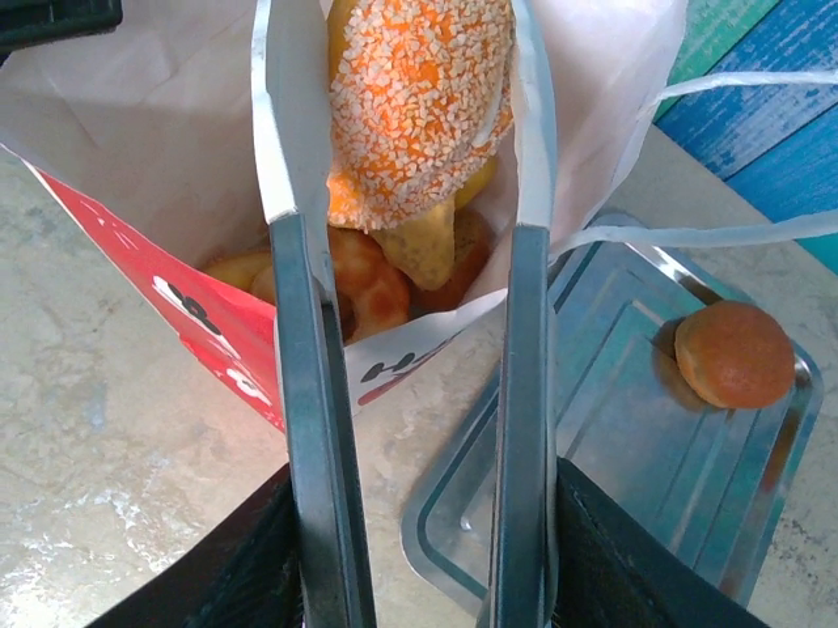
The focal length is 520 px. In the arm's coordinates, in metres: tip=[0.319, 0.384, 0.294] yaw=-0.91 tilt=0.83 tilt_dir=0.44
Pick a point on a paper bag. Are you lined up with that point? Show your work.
Paper bag: at (118, 144)
Going straight down, the gripper lands at: (338, 482)
Error right in the picture: about -0.093 m
Error up in the picture: about 0.110 m
Picture right, in the arm's axes = (cos(yaw), sin(yaw)) = (cos(-0.91), sin(-0.91)) = (0.614, -0.790)
Picture up, in the arm's axes = (-sin(yaw), cos(yaw)) = (0.790, 0.614)
Move = error right * picture right + error up * picture up = -0.093 * (0.614, -0.790) + 0.110 * (0.790, 0.614) = (0.030, 0.141) m
Target = tip + move = (0.319, 0.384) + (0.030, 0.141) = (0.349, 0.525) m
Length of the move = sqrt(0.030^2 + 0.141^2) = 0.144 m
Lined up (within 0.02 m)? 0.144 >= 0.02, so no
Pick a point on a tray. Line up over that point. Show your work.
Tray: at (629, 438)
Going straight down, the gripper lands at: (338, 482)
Error right in the picture: about 0.232 m
Error up in the picture: about 0.033 m
Picture right, in the arm's axes = (cos(yaw), sin(yaw)) = (cos(-0.91), sin(-0.91)) = (0.614, -0.790)
Picture up, in the arm's axes = (-sin(yaw), cos(yaw)) = (0.790, 0.614)
Move = error right * picture right + error up * picture up = 0.232 * (0.614, -0.790) + 0.033 * (0.790, 0.614) = (0.169, -0.163) m
Target = tip + move = (0.319, 0.384) + (0.169, -0.163) = (0.488, 0.221) m
Length of the move = sqrt(0.169^2 + (-0.163)^2) = 0.235 m
Lined up to begin with (within 0.02 m)? 0.235 >= 0.02, so no
